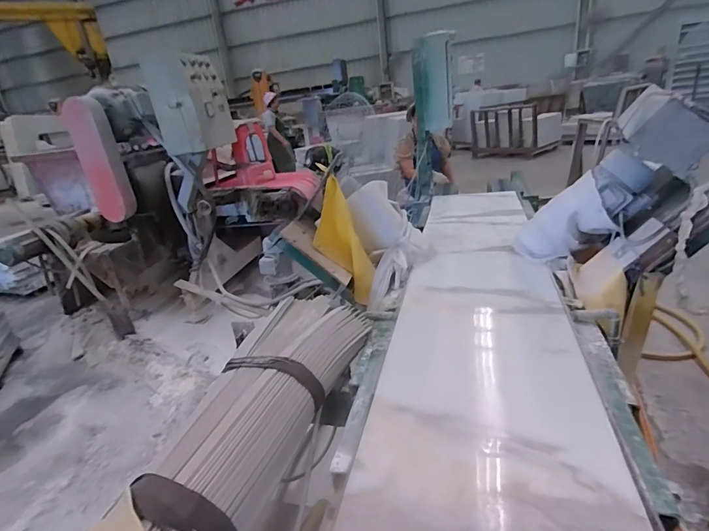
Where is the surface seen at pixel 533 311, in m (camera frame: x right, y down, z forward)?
(0.480, 0.124, 1.100)

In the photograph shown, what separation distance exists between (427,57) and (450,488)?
7.025ft

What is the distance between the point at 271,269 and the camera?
2240 millimetres

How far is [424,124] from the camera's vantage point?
7.756 feet

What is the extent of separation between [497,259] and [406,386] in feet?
2.204

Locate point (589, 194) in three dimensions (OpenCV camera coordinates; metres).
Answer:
(0.722, -0.219, 1.255)

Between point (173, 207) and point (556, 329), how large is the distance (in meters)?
2.456

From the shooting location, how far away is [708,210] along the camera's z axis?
106.4cm

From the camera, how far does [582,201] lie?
126.9 cm

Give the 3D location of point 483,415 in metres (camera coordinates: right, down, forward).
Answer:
(0.283, 0.328, 0.896)

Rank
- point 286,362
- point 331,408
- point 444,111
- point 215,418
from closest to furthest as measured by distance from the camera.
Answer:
point 215,418 → point 286,362 → point 331,408 → point 444,111

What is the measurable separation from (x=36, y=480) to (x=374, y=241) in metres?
1.738

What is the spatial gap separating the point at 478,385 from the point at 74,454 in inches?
72.38

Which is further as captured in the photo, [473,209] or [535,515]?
[473,209]

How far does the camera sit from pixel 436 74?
7.297 ft

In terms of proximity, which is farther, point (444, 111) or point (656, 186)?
point (444, 111)

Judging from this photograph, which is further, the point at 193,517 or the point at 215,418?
the point at 215,418

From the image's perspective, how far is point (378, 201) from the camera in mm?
1478

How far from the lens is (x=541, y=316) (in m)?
1.066

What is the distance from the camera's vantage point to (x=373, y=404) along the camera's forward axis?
87.3 centimetres

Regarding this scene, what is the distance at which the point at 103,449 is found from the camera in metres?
1.833

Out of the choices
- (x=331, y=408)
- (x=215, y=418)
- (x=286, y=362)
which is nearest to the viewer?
(x=215, y=418)

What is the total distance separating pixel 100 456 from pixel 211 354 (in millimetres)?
734
